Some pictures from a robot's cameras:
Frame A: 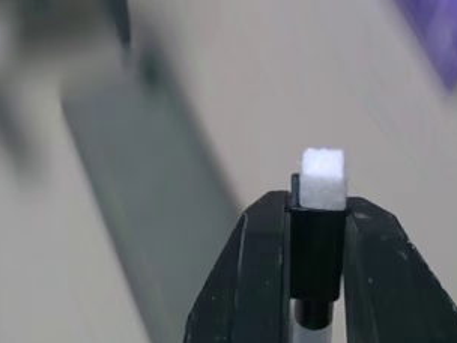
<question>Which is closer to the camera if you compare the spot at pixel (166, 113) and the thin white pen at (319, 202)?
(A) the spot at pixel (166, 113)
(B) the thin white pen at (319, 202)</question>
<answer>B</answer>
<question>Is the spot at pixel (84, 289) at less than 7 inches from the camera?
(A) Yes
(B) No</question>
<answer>B</answer>
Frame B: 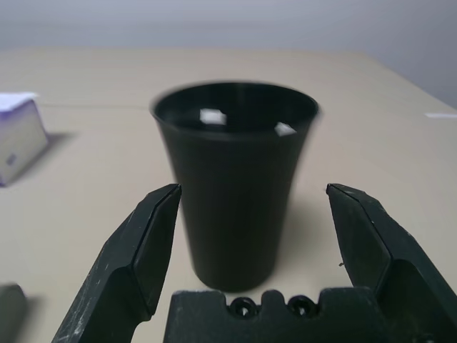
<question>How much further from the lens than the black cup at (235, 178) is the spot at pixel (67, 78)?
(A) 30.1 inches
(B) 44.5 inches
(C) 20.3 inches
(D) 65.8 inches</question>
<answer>C</answer>
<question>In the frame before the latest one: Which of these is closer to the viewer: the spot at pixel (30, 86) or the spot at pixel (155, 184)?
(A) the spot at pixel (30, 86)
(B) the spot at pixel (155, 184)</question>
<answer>B</answer>
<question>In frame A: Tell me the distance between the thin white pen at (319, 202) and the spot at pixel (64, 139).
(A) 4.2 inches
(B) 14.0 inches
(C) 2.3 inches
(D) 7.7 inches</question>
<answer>D</answer>
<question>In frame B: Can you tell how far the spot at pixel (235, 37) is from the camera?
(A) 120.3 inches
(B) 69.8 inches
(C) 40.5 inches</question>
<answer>C</answer>
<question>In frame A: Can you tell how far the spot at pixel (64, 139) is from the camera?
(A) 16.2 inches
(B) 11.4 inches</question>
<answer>B</answer>
